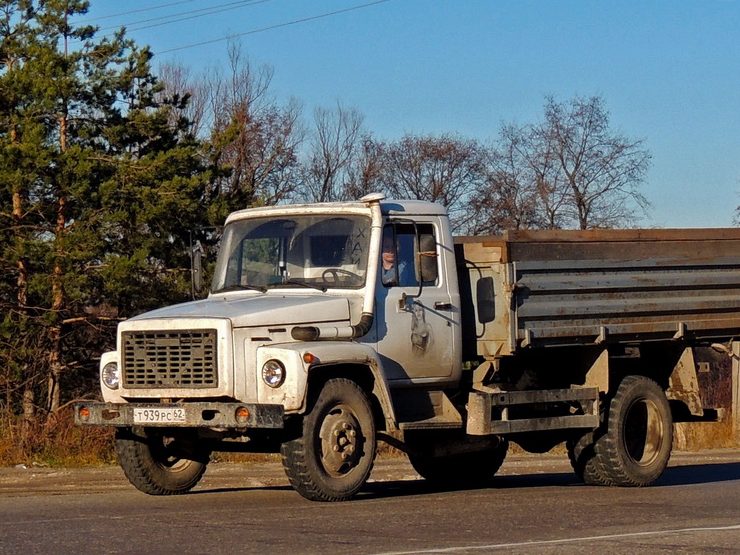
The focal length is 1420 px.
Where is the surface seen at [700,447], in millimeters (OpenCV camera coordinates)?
(5890, 3030, 25213)

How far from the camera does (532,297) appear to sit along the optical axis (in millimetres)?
13137

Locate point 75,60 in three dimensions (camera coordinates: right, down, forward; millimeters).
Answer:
(-5678, -4186, 27457)

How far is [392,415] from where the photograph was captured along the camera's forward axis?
12219mm

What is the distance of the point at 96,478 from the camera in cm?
1548

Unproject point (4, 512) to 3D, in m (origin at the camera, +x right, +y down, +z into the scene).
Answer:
(-2.95, 1.90, 11.56)

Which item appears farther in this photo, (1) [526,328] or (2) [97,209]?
(2) [97,209]

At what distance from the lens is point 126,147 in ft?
91.9

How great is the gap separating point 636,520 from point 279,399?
2962 millimetres

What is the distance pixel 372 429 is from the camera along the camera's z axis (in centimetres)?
1201

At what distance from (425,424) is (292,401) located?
191 cm

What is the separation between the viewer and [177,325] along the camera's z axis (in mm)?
11780

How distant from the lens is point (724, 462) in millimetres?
19773

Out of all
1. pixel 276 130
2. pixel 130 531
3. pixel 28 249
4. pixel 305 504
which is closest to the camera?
pixel 130 531

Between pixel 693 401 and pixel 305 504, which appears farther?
pixel 693 401

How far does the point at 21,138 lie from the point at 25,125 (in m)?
0.56

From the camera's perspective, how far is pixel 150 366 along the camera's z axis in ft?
39.1

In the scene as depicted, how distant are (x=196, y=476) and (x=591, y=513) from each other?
3.87 meters

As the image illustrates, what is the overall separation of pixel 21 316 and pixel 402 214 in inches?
565

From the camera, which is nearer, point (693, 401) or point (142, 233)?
point (693, 401)

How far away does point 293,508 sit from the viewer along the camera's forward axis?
11.7 meters

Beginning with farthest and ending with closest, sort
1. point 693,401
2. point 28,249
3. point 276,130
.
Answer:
1. point 276,130
2. point 28,249
3. point 693,401

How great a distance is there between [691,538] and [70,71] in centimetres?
1992
